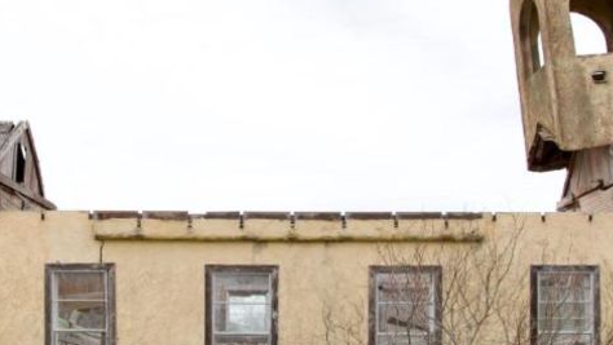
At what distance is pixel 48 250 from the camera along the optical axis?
1295cm

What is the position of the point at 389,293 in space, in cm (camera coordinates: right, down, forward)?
(109, 162, 1297)

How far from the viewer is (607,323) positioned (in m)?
13.0

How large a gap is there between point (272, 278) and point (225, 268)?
2.10ft

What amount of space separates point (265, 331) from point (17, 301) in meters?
3.40

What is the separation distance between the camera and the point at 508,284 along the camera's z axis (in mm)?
12985

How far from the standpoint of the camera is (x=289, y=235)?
1290 cm

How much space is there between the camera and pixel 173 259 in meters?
12.9

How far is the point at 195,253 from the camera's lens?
13.0 metres

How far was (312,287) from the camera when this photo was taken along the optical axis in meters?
12.9

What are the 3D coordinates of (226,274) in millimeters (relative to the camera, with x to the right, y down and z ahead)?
(-1077, 1380, 12993)

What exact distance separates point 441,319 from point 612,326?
2246 millimetres

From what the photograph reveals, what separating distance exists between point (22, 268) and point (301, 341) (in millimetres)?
3915

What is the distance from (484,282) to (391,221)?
142 centimetres

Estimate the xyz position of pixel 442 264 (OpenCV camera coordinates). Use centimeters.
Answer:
(177, 121, 1291)

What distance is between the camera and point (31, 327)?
1280 centimetres

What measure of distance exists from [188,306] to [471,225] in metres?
3.89

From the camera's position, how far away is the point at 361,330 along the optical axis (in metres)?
12.8
